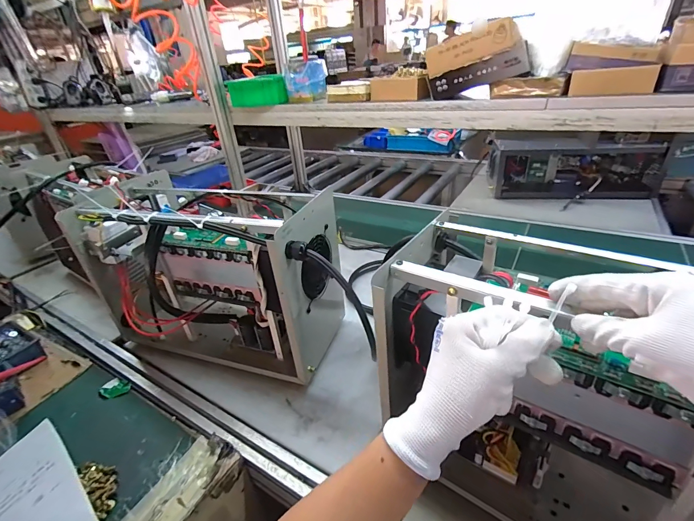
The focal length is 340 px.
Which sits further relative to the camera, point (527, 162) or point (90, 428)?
point (527, 162)

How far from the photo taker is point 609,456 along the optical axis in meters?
0.329

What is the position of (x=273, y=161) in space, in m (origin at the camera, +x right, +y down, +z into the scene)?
(-0.517, -0.698, 2.426)

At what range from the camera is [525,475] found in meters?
0.440

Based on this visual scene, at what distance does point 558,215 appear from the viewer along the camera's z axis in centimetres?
113.8

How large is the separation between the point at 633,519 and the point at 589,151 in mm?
1139

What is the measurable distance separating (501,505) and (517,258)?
2.153ft

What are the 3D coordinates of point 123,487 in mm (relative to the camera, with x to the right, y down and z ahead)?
(-319, 324, 490)

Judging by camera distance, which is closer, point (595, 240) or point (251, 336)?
point (251, 336)

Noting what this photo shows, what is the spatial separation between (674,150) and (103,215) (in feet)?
7.397

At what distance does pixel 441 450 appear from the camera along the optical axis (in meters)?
0.256

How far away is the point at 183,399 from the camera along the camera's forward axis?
0.651 meters

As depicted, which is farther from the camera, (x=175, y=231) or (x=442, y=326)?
(x=175, y=231)

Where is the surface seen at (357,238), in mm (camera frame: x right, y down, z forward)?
(35, -72, 1133)

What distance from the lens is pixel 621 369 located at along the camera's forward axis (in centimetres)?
29.4

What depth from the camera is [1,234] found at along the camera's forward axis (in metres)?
1.147

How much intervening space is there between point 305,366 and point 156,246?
33.4cm

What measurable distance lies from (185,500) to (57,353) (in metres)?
0.518

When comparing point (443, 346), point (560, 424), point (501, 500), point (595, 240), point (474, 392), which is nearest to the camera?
point (474, 392)

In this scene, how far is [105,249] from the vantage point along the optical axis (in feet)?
2.146

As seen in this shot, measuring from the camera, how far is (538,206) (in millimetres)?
1226

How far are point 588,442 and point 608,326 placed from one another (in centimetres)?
16.7

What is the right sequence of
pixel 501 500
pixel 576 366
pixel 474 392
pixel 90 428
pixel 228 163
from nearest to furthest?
pixel 474 392 → pixel 576 366 → pixel 501 500 → pixel 90 428 → pixel 228 163
